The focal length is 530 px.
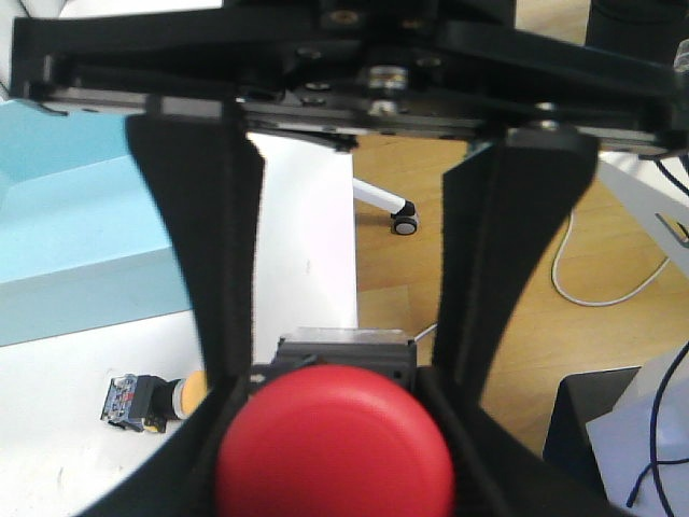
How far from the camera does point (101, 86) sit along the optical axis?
0.106m

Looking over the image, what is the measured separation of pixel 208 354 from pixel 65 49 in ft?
0.231

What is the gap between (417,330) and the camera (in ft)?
4.234

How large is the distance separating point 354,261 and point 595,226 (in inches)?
41.74

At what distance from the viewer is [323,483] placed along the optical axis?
7.7 centimetres

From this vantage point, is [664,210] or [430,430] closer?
[430,430]

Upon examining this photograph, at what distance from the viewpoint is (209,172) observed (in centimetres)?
11.1

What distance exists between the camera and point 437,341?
13.7 cm

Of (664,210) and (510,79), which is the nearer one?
(510,79)

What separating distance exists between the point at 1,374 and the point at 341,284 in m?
0.317

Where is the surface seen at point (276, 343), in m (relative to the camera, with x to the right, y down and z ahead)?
(-0.056, 0.087, 0.425)

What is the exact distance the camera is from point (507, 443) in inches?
3.13

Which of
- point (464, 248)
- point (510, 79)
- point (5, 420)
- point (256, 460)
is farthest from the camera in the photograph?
point (5, 420)

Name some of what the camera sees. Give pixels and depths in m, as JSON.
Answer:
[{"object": "red cap", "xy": [335, 453], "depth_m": 0.078}, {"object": "caster wheel", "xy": [405, 225], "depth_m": 1.438}]

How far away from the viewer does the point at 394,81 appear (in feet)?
0.335

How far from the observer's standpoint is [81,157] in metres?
0.613

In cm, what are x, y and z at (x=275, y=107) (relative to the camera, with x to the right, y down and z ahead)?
(-1.6, -2.9, 11.9)

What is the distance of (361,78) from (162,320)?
0.411m
